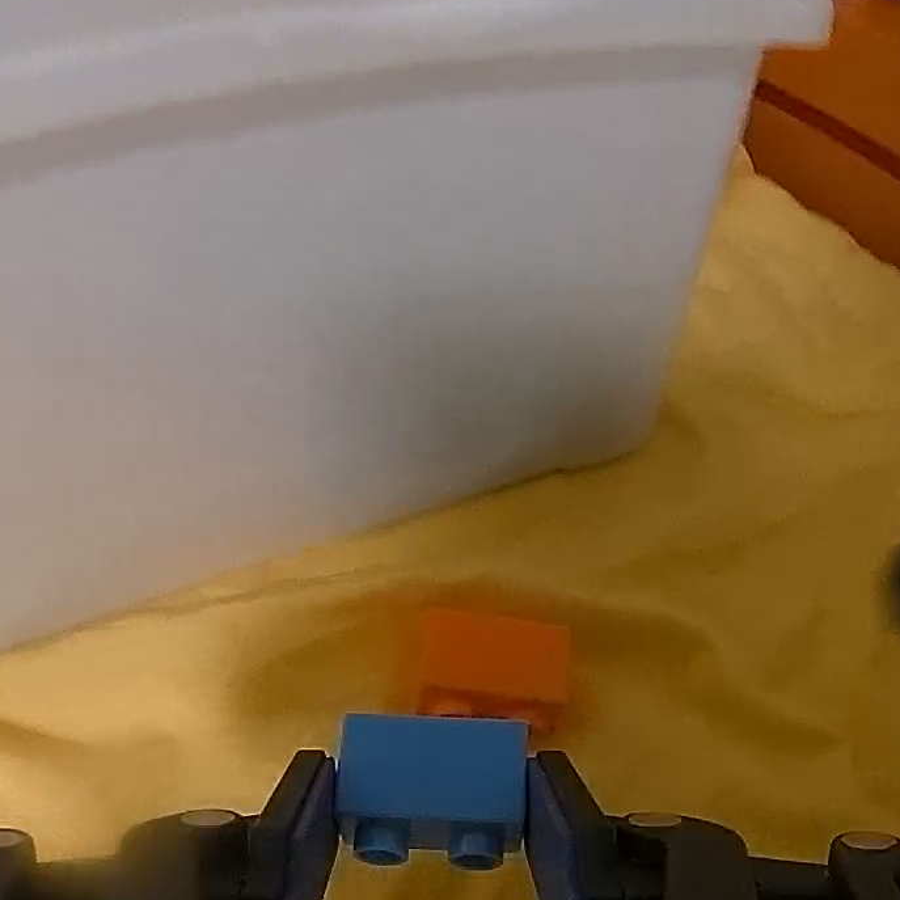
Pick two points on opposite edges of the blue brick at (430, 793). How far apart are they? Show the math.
True size ≈ 2.2 cm
Edges: (428, 852), (434, 716)
Size in pixels = sqrt((434 - 428)^2 + (852 - 716)^2) = 136 px
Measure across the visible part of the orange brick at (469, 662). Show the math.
True size ≈ 3.5 cm
Edges: (412, 656), (571, 674)
Size in pixels = sqrt((571 - 412)^2 + (674 - 656)^2) = 160 px
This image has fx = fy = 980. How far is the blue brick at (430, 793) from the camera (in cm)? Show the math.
Distance from the camera = focal length * true size / size in pixels = 980 * 2.2 / 136 = 15.9 cm
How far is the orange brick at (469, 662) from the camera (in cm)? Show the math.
Distance from the camera = focal length * true size / size in pixels = 980 * 3.5 / 160 = 21.4 cm
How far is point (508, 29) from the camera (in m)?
0.152
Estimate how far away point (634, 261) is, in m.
0.227
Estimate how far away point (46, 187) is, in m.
0.144
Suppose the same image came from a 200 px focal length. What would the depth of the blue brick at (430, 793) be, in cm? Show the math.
Distance from the camera = focal length * true size / size in pixels = 200 * 2.2 / 136 = 3.2 cm
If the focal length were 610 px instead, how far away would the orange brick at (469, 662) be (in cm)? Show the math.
Distance from the camera = focal length * true size / size in pixels = 610 * 3.5 / 160 = 13.3 cm
